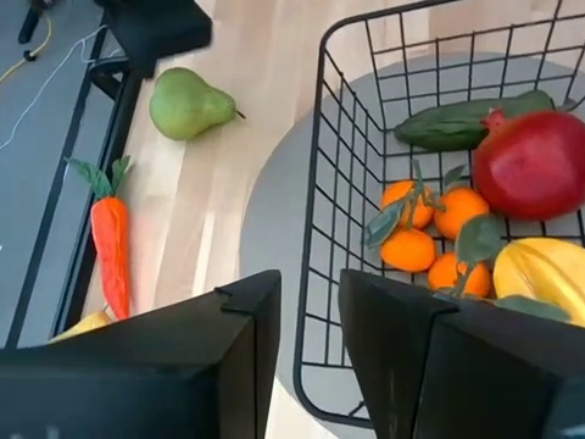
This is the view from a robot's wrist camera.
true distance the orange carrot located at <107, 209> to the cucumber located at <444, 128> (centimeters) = 39.1
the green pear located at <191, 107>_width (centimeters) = 7.8
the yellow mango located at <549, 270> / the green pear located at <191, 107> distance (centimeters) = 38.6
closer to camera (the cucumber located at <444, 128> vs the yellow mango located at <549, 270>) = yellow mango
